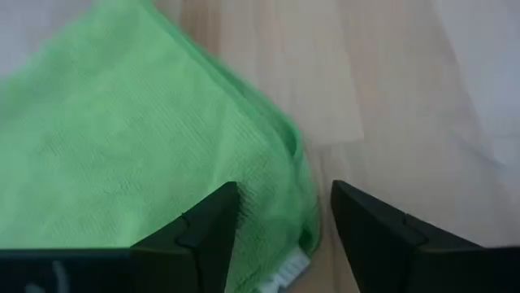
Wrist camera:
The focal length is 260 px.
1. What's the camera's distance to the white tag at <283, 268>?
Roughly 4.1 inches
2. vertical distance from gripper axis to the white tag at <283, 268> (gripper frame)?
1.0 inches down
